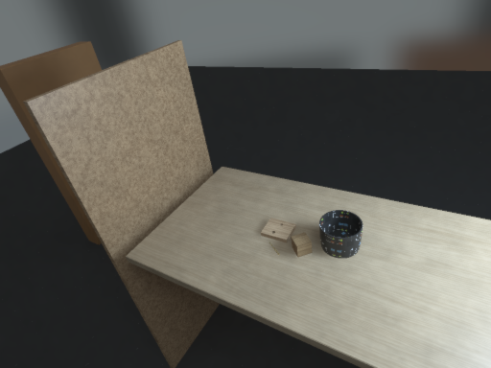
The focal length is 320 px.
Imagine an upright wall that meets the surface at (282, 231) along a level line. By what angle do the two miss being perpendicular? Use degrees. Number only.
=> 0
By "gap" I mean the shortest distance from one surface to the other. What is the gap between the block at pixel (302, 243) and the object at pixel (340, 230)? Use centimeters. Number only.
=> 3
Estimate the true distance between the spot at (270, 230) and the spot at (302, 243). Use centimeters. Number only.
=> 14
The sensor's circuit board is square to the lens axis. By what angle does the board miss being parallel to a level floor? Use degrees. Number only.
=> 56
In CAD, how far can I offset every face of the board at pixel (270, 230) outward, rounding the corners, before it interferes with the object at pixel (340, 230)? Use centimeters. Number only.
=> 10
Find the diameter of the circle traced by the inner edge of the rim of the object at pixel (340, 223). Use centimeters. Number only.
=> 12
